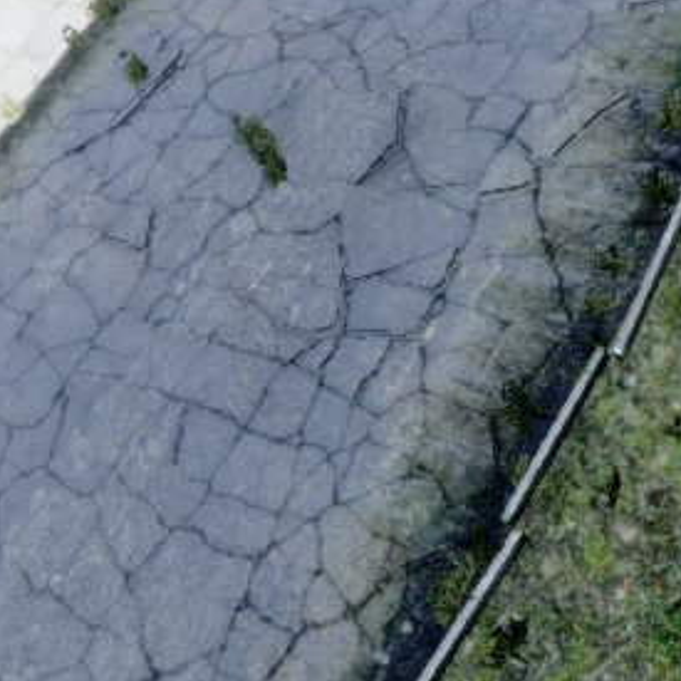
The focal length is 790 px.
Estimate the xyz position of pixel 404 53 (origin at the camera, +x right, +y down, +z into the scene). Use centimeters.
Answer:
(73, -310, 847)

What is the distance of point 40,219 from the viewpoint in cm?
1017

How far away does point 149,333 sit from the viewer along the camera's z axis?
8443 mm

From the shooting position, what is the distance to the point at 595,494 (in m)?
5.54

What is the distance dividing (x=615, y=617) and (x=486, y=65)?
5385 mm

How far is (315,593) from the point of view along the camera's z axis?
20.7 ft

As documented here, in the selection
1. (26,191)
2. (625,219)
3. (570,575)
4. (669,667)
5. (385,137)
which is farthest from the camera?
(26,191)

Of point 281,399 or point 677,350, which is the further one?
point 281,399

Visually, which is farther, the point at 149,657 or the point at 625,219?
the point at 149,657

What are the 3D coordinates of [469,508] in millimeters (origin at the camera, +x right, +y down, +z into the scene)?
(1003, 1278, 5967)

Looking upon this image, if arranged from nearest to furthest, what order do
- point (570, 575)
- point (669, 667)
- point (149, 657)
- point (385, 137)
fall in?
1. point (669, 667)
2. point (570, 575)
3. point (149, 657)
4. point (385, 137)

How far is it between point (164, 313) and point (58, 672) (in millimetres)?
3375

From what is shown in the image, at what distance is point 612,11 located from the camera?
7.36 meters

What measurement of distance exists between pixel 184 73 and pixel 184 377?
169 inches

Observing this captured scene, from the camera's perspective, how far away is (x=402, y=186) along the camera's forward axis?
7.68m

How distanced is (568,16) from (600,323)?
3.47 metres

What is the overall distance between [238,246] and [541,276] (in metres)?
3.31

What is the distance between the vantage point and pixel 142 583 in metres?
7.16

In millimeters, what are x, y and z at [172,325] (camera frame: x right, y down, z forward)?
(-1625, -157, 8339)

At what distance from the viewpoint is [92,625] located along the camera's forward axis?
722 cm

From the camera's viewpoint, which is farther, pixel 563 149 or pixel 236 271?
pixel 236 271

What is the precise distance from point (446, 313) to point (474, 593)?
2387 millimetres

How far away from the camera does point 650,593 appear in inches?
200
